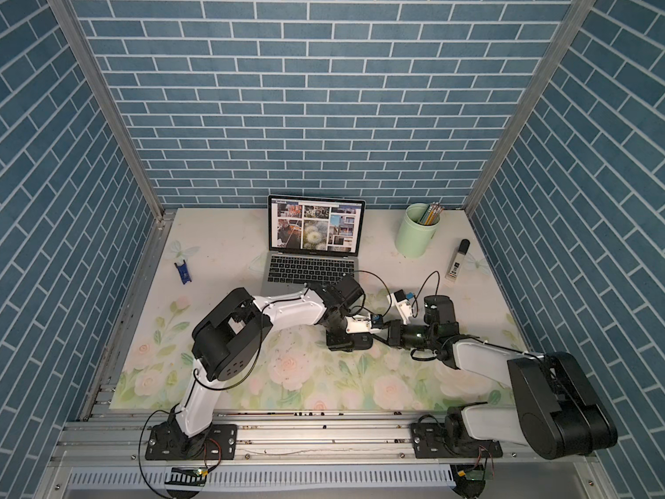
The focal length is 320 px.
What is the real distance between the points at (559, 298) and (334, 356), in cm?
59.8
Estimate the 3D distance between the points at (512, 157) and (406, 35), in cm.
51.8
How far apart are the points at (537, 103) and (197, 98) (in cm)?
96.5
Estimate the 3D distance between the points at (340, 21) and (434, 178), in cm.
61.9
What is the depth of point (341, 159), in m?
1.088
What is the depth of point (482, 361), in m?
0.583
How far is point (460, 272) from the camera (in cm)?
105.8
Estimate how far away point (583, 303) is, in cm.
76.3
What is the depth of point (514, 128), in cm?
98.1
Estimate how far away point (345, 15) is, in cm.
77.2
